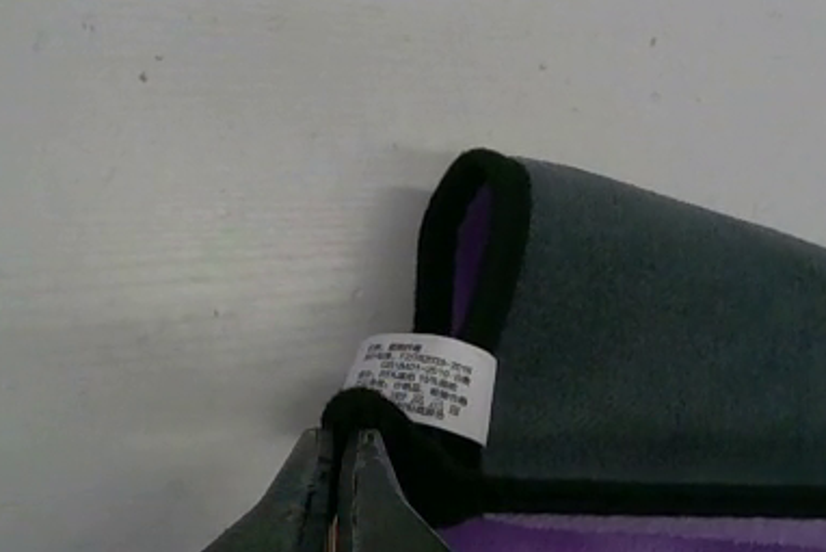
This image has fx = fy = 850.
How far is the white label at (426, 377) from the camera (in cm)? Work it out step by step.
Actual span ≈ 3.0 cm
Edges: (357, 353), (492, 400)
Span in the image = √((492 - 357)² + (400 - 353)²) = 143 px
Distance = focal length · actual span / span in the image = 850 · 3.0 / 143 = 17.8 cm
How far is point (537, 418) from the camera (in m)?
0.19
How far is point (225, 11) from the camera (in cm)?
22.4
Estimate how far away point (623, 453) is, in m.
0.20
